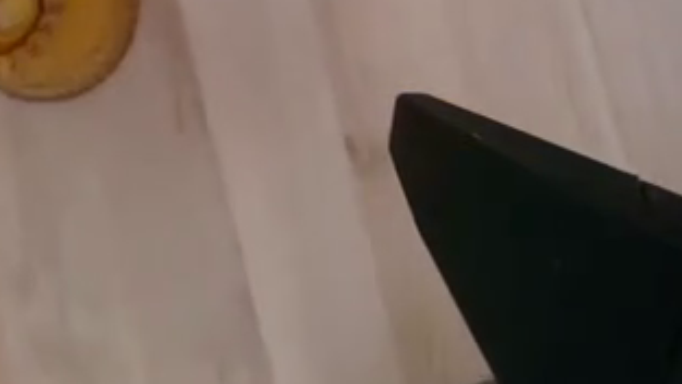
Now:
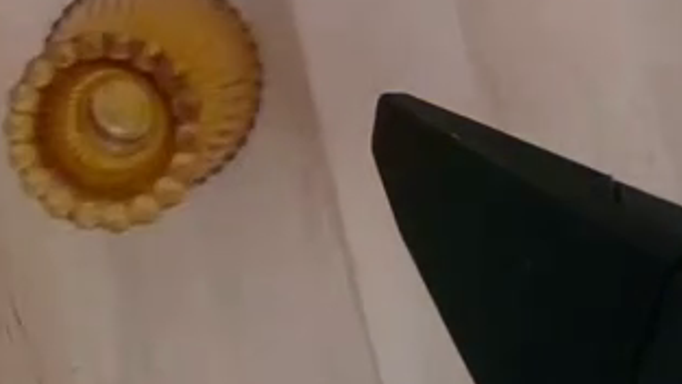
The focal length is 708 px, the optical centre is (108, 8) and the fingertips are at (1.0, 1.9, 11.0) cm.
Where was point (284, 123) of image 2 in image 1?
[156, 35]
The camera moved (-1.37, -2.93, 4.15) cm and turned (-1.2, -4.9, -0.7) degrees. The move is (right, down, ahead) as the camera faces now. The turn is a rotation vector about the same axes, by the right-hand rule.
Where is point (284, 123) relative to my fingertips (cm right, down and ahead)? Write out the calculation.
Match in image 1: (156, 35)
Lens distortion: small
With the camera's turn undone = (156, 35) rotated by (1.2, 4.9, 0.7) degrees = (217, 21)
Shift in y = 21 − 123 = -102 px
Pixels from centre = 21 − 8 = 13 px
Depth = (focal length × move down − pixels from centre × move ahead) / shift = (708 × (-2.93) − 13 × 4.15) / (-102) = (-2074.44 − 53.95) / (-102) = -2128.39 / (-102) = 20.9 cm
Right of the camera = (x − centre x) × depth / focal length = (284 − 108) × 20.9 / 708 = 5.2 cm
Down from the camera = (y − centre y) × depth / focal length = (123 − 8) × 20.9 / 708 = 3.4 cm
From the fingertips = (right, down, depth) − fingertips = (5.2, 3.4, 20.9) − (1.0, 1.9, 11.0) = (4.2, 1.5, 9.9) cm
Is that point where the fingertips would close? no
